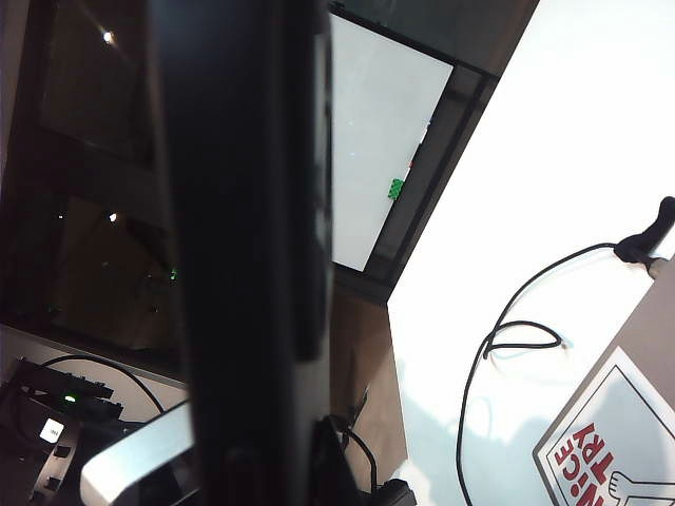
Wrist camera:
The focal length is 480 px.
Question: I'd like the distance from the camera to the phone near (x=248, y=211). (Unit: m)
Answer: The phone near (x=248, y=211) appears at a camera distance of 0.056m.

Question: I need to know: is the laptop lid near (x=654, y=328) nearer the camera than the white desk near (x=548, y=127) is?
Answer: yes

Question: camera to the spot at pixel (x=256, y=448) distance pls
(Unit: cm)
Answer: The z-distance from the camera to the spot at pixel (x=256, y=448) is 6.3cm.

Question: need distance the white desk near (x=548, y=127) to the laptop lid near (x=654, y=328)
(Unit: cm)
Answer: As the crow flies, the white desk near (x=548, y=127) to the laptop lid near (x=654, y=328) is 31.1cm.

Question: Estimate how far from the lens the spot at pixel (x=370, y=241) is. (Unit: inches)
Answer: The range from the camera to the spot at pixel (x=370, y=241) is 113.4in.

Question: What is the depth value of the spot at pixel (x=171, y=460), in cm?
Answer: The estimated depth of the spot at pixel (x=171, y=460) from the camera is 17.4cm.

